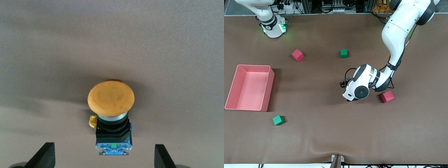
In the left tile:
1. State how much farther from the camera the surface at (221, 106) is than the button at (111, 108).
How much farther the surface at (221, 106) is than the button at (111, 108) from the camera: 38 mm.
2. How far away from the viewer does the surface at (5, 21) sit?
From the lens, the surface at (5, 21) is about 128 mm away.
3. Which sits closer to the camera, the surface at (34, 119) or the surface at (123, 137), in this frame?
Comparing how far the surface at (34, 119) and the surface at (123, 137) are from the camera, the nearer is the surface at (123, 137).
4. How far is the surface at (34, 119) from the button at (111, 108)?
The vector from the surface at (34, 119) to the button at (111, 108) has a length of 106 mm.
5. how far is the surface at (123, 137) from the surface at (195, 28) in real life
The surface at (123, 137) lies at a distance from the surface at (195, 28) of about 110 mm.
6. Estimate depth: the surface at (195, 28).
Along the camera's viewing axis, the surface at (195, 28) is 126 mm out.
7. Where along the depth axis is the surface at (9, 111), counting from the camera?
The scene depth at the surface at (9, 111) is 188 mm.
